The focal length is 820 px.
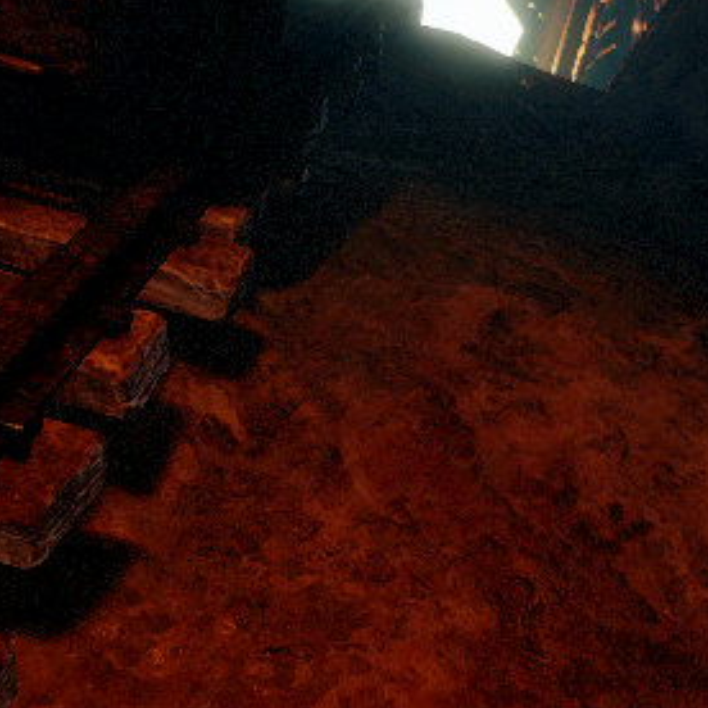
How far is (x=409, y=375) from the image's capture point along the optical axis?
7.19 ft

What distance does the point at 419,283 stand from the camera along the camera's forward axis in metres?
2.60

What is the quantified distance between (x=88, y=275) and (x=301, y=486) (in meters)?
0.62

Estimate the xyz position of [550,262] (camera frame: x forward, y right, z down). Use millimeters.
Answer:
(2766, 633, -266)

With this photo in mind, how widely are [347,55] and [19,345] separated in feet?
10.3

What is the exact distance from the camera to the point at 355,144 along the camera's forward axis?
431 cm

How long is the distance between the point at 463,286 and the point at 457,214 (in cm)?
73

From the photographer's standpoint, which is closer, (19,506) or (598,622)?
(19,506)

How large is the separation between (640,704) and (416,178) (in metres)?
2.79

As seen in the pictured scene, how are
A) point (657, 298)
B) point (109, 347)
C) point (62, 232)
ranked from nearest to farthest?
point (109, 347)
point (62, 232)
point (657, 298)

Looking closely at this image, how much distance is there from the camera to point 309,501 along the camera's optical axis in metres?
1.75

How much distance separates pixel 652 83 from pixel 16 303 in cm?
553

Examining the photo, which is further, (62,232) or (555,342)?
(555,342)

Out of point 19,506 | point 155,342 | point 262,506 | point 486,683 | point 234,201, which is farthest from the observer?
point 234,201

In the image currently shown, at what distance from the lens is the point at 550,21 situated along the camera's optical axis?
13.2 meters

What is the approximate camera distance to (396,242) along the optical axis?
283 centimetres

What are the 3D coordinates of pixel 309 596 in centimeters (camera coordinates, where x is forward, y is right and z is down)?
(145, -8, 45)

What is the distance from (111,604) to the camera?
4.37 ft

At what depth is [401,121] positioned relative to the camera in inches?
188

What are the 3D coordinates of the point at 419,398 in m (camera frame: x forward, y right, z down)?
(2.09, 0.17, 0.13)

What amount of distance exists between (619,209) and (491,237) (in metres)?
1.42

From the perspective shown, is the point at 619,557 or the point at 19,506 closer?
the point at 19,506

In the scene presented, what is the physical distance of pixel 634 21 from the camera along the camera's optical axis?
962cm
